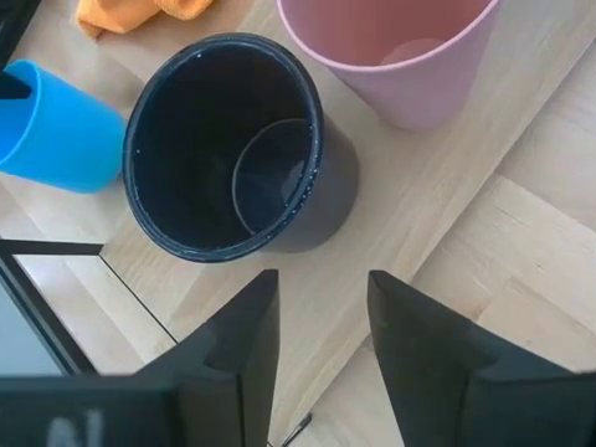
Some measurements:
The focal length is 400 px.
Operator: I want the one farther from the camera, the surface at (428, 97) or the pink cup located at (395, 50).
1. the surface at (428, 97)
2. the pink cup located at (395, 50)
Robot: 2. the pink cup located at (395, 50)
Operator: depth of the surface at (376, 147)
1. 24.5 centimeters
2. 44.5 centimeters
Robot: 1. 24.5 centimeters
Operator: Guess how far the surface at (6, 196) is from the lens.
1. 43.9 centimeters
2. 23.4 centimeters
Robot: 1. 43.9 centimeters
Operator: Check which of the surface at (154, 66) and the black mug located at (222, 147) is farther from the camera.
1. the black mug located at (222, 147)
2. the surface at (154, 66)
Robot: 2. the surface at (154, 66)
